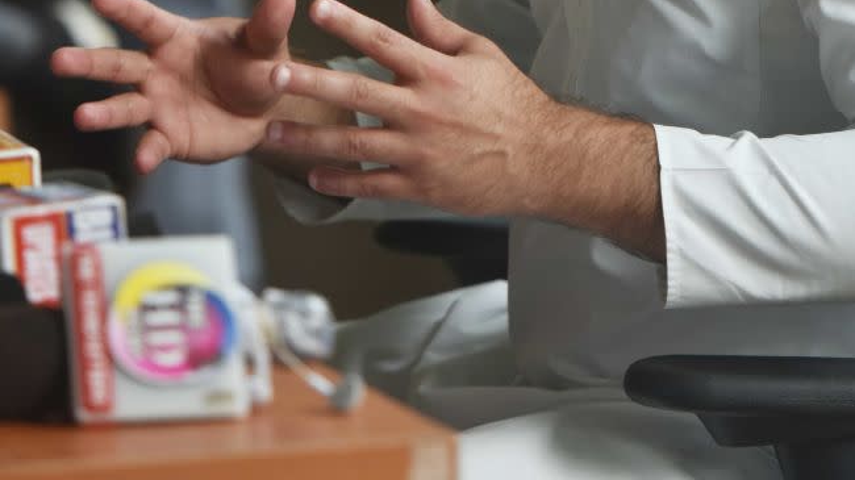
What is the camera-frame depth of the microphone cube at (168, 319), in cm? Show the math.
Edge pixels: (67, 331), (241, 331)
Real span parallel to the image plane: about 8.6 cm
Span in the image = 241 - 67 = 174 px
Focal length: about 8140 px
Depth = focal length * real span / span in the image = 8140 * 8.6 / 174 = 402.3 cm
